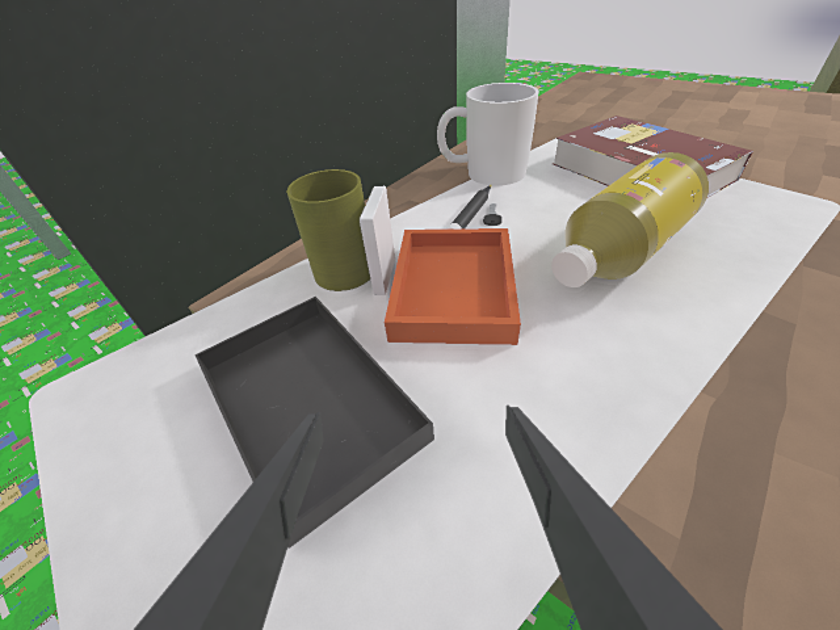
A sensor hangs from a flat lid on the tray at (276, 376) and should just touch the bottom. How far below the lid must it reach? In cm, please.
1.7 centimetres.
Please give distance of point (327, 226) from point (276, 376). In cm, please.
12.1 centimetres.
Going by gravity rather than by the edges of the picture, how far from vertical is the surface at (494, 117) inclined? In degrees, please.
1 deg.
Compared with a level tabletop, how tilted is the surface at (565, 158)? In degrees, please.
90 deg.
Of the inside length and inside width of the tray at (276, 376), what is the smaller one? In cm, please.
9.4 centimetres.
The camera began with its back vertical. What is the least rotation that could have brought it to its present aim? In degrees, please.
43 deg.
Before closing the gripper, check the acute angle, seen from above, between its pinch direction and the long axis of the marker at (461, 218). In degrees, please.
61 deg.
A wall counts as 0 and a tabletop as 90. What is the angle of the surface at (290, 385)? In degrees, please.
90 deg.
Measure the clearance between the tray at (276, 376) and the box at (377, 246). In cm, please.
4.7 centimetres.
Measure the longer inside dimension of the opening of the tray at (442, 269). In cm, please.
11.6 centimetres.
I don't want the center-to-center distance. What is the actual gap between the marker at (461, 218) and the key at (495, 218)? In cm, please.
0.6 centimetres.
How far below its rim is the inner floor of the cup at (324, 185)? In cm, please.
8.2 centimetres.
